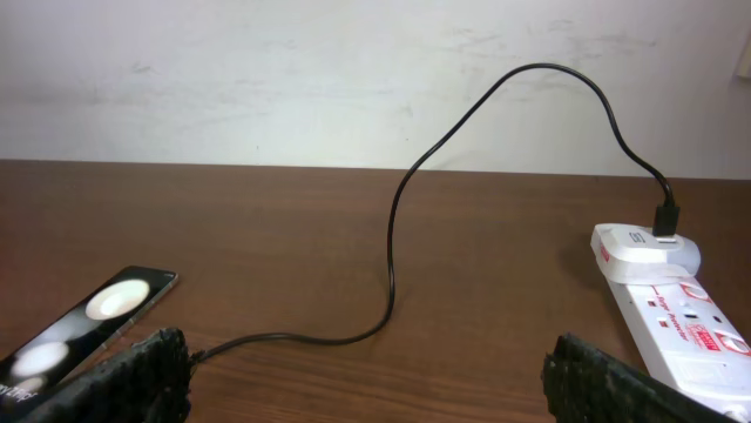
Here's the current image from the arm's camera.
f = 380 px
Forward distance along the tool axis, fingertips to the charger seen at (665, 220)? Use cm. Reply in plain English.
The gripper's remaining advance to be level with the charger seen at (665, 220) is 21 cm.
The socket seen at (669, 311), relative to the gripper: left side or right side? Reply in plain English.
Measured against the claw, the socket seen at (669, 311) lies right.
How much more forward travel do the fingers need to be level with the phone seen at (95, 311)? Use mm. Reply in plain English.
Measured along the approach axis, the fingertips are short of the phone seen at (95, 311) by 212 mm.
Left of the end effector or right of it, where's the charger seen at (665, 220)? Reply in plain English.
To line up with the charger seen at (665, 220), the gripper must shift right.
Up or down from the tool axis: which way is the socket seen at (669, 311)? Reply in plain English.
To aim directly at the socket seen at (669, 311), the end effector must shift, in its own frame, down.
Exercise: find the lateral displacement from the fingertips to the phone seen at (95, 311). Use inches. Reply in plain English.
In the left-right direction, the phone seen at (95, 311) is displaced from the claw by 10 in to the left.
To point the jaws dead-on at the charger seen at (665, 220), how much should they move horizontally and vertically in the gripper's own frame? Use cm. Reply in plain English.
The alignment correction needed for the charger seen at (665, 220) in the gripper's own frame is 24 cm to the right and 7 cm down.
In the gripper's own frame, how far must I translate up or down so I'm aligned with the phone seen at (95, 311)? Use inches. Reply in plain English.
The TCP, moving up or down in the gripper frame to center on the phone seen at (95, 311), needs to go 6 in down.
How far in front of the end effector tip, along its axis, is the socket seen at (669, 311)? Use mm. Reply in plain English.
The forward distance from the fingertips along the gripper's axis to the socket seen at (669, 311) is 164 mm.
